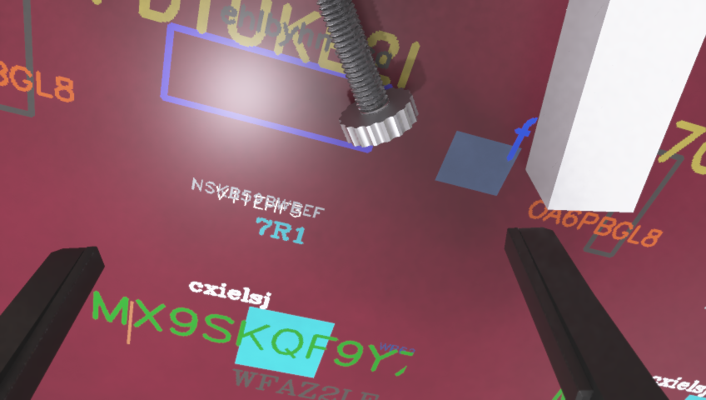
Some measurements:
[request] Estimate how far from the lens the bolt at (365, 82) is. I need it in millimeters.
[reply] 248
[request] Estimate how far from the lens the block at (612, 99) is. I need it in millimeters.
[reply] 238
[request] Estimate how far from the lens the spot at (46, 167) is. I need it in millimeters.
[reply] 301
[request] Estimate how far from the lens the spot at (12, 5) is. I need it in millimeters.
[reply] 252
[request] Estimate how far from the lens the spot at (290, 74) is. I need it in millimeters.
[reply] 272
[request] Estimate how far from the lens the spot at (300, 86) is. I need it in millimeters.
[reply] 275
